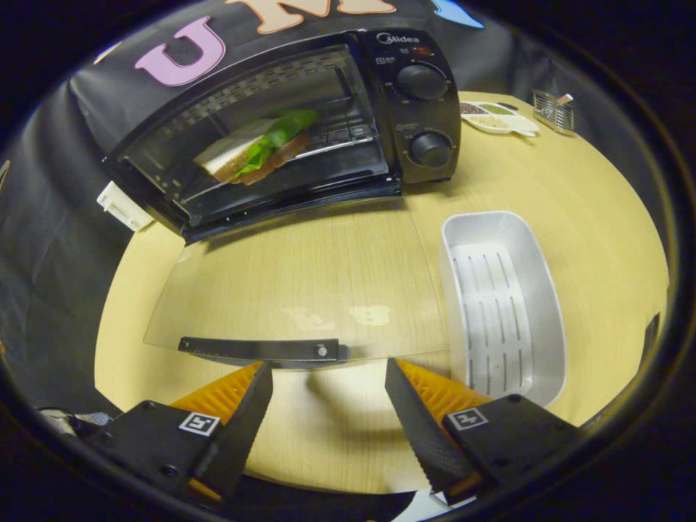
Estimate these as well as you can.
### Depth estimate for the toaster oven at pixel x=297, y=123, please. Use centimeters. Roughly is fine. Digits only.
19

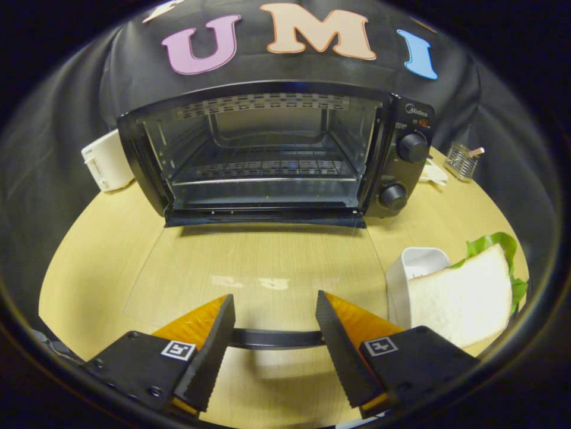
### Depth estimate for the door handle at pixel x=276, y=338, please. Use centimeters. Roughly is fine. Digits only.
14

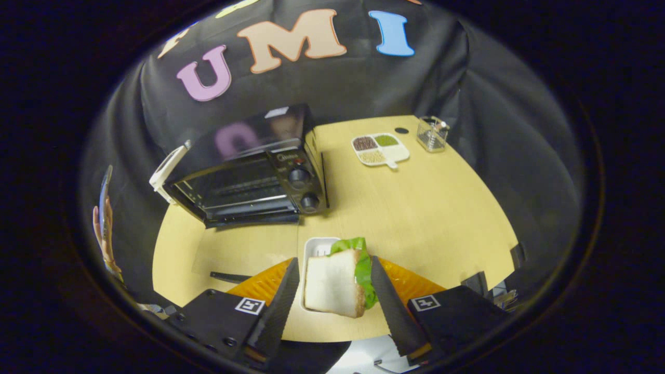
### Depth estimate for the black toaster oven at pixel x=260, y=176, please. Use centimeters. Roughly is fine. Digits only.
40

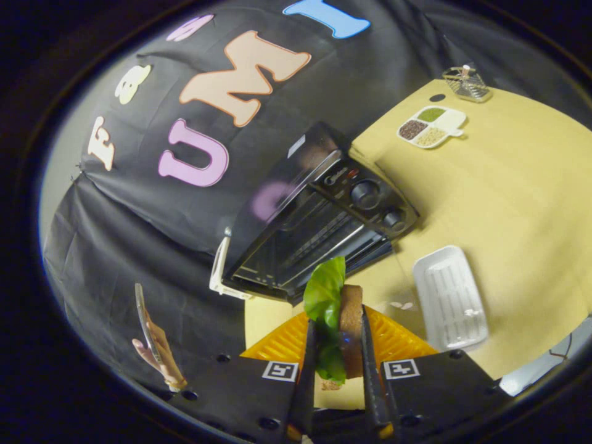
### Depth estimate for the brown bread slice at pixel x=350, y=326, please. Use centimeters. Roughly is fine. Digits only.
10

